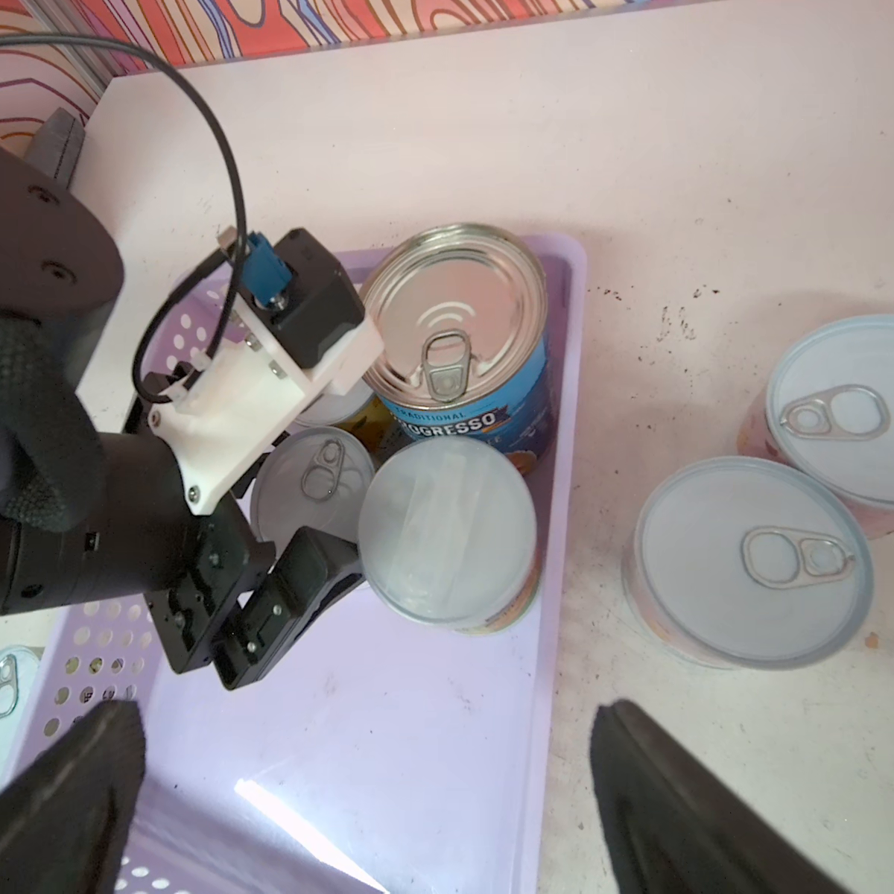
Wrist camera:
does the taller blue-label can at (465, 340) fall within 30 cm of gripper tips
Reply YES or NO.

YES

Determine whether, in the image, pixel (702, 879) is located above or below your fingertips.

below

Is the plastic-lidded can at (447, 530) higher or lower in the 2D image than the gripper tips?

higher

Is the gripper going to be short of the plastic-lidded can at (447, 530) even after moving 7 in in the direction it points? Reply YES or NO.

NO

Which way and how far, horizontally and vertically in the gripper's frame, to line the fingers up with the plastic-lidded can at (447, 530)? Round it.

3 cm right and 4 cm down

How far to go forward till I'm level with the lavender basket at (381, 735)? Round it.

12 cm

